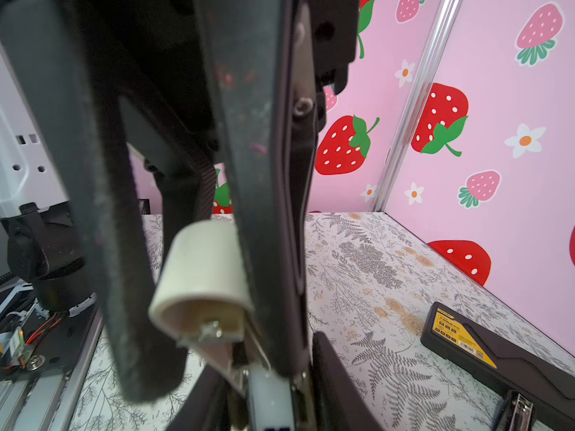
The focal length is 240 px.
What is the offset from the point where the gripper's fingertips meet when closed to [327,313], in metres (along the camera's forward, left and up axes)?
(0.313, -0.071, -0.103)

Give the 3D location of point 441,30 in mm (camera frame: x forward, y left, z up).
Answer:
(644, -400, 455)

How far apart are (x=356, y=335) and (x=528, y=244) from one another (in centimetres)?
41.9

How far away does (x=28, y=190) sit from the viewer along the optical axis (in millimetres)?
234

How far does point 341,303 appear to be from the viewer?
17.05 inches

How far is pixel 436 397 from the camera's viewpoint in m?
0.326

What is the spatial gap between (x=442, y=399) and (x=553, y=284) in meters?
0.351

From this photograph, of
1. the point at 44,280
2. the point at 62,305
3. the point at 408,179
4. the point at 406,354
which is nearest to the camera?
the point at 44,280

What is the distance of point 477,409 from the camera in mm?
323

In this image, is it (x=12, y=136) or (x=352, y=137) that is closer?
(x=12, y=136)

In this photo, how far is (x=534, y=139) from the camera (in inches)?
19.86

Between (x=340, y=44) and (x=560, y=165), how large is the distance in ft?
2.055

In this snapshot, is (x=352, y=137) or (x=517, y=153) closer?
(x=517, y=153)

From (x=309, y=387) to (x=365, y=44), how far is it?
0.731 metres

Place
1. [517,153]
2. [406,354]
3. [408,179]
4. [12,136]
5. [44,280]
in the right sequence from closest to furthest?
[12,136], [44,280], [406,354], [517,153], [408,179]

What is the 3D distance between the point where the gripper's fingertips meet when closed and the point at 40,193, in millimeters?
304

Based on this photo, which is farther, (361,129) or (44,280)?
(361,129)

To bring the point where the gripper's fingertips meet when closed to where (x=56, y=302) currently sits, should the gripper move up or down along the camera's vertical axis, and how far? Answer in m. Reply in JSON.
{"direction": "down", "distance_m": 0.054}

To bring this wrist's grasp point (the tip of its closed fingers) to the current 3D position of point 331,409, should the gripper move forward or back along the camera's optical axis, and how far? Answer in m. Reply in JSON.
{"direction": "back", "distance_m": 0.037}

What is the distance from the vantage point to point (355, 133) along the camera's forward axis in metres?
0.718

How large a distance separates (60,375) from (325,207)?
0.691 metres

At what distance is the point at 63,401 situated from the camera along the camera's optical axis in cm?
24.1

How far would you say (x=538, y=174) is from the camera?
50.0 centimetres

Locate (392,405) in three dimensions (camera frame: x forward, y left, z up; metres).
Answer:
(0.307, -0.126, -0.216)

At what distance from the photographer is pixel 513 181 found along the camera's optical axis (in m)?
0.537

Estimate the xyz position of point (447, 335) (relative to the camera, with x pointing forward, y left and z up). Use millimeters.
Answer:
(383, -239, -168)

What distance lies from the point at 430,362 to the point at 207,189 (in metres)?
0.420
